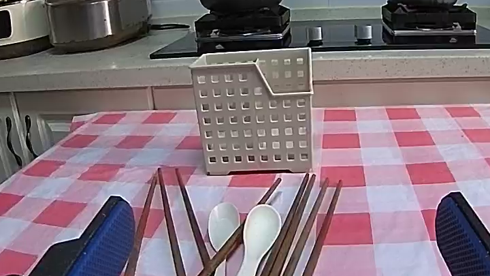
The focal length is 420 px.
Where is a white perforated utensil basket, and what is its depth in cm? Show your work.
Position in the image: (254, 99)
Edges: (198, 112), (312, 109)
Size in the image = sqrt((312 - 198)**2 + (112 - 109)**2) = 114 px
Actual size ~ 14.2 cm
Depth = focal length * actual size / size in the image = 420 * 14.2 / 114 = 52.3 cm
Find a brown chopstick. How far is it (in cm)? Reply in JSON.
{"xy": [315, 253], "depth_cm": 37.5}
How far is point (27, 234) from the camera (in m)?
0.401
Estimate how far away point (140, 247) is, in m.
0.390
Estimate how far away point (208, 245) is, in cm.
39.5
